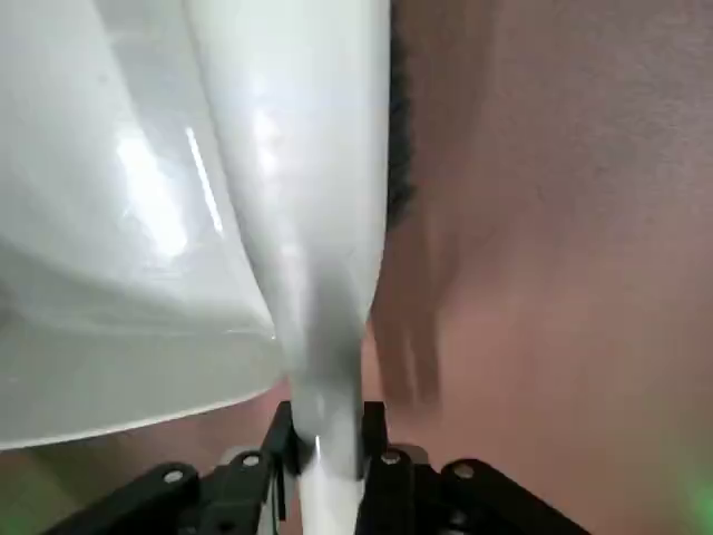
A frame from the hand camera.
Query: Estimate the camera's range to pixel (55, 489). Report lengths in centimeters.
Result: 25.2 cm
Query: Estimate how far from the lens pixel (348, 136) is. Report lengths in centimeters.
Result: 10.6 cm
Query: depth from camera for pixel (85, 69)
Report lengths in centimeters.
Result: 14.6 cm
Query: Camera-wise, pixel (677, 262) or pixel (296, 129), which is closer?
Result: pixel (296, 129)
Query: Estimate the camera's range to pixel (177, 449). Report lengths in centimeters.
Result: 23.5 cm
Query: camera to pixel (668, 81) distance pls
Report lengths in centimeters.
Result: 13.7 cm
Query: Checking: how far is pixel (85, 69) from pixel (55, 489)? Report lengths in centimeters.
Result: 24.0 cm
